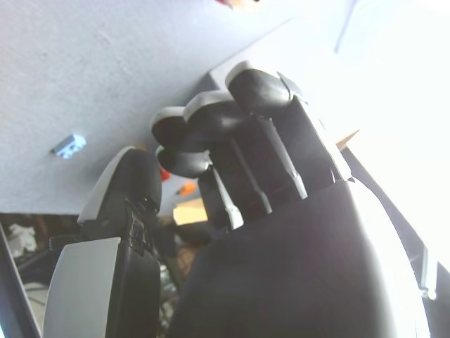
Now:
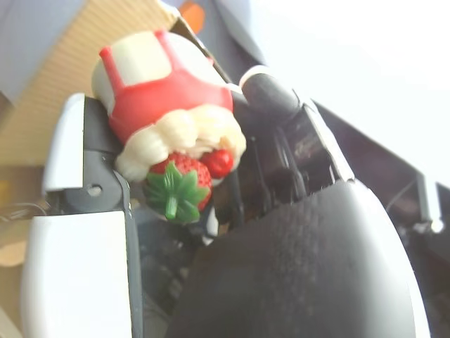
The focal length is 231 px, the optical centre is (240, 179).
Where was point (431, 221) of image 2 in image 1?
[427, 289]
